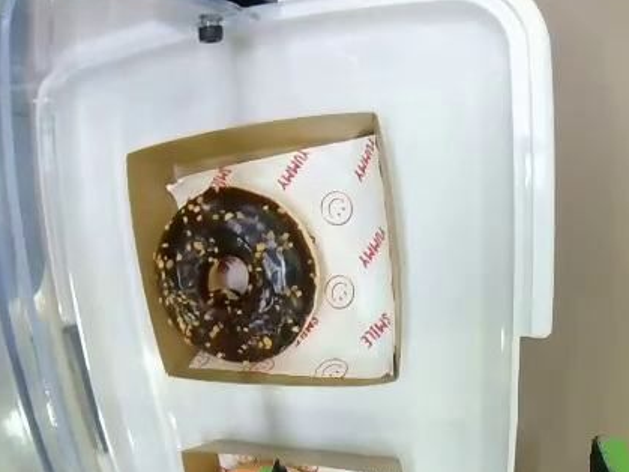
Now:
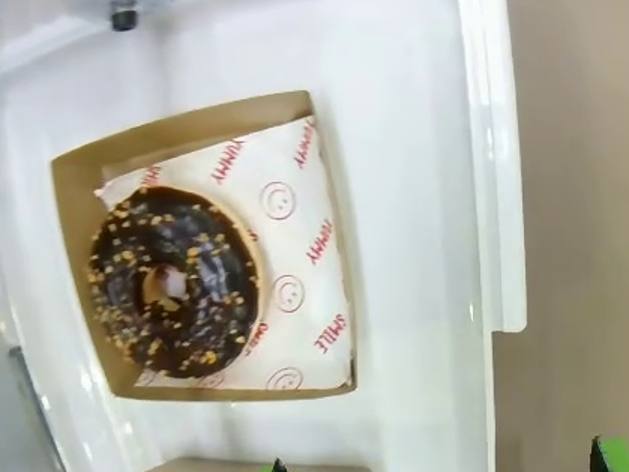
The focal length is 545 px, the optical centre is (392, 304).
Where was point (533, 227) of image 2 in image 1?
[562, 247]
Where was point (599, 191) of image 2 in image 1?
[622, 218]
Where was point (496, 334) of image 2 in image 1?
[524, 339]
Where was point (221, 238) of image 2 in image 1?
[286, 237]
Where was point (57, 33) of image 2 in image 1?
[140, 38]
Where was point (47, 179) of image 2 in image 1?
[120, 171]
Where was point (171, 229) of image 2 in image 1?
[241, 225]
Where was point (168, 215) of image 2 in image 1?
[239, 213]
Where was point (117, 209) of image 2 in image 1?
[191, 204]
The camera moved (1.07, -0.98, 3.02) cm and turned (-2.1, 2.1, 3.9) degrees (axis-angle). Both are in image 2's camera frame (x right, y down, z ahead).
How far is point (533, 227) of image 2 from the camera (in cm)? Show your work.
Same point in image 1: (562, 247)
Lens distortion: too large to triangulate
Depth ≈ 24.0 cm
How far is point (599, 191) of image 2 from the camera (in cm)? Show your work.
Same point in image 1: (622, 218)
Lens distortion: too large to triangulate
Depth ≈ 23.0 cm
